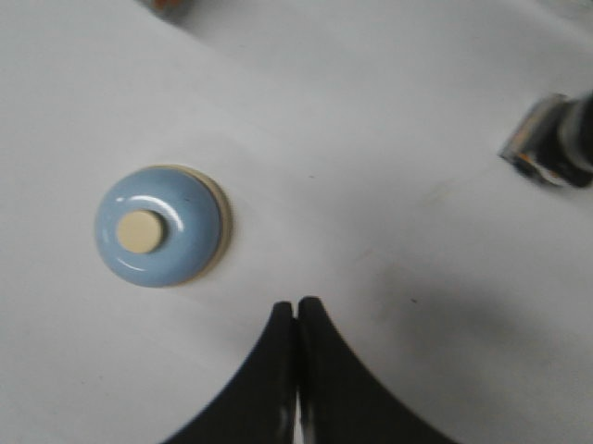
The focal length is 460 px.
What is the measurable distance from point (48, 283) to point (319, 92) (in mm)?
174

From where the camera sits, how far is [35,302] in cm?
24.4

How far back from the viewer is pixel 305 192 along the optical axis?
0.24m

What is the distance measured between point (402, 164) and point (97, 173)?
15.9 centimetres

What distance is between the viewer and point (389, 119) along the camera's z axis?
235mm

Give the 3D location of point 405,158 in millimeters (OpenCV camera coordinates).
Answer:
(58, -27, 236)

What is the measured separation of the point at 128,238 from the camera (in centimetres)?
19.9

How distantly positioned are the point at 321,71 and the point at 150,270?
0.13 metres

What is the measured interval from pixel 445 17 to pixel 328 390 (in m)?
0.21

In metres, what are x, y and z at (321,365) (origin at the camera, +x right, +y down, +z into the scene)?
(0.005, 0.028, 0.082)

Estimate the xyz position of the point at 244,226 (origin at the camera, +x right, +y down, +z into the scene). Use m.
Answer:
(-0.026, 0.008, 0.240)

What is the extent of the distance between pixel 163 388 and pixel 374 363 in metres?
0.11

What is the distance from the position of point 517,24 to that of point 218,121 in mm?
158

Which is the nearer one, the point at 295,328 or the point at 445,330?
the point at 295,328

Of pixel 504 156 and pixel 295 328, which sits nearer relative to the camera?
pixel 295 328

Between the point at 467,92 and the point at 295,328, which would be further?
the point at 467,92

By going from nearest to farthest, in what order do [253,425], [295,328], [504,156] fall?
[253,425], [295,328], [504,156]

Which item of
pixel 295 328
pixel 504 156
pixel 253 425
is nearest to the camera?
pixel 253 425

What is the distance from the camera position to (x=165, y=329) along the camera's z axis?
243 millimetres

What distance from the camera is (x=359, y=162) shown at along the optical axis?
0.24 meters

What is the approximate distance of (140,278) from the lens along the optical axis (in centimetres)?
21.3

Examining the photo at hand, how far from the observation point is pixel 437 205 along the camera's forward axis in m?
0.24

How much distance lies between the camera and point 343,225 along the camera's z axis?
0.24 meters
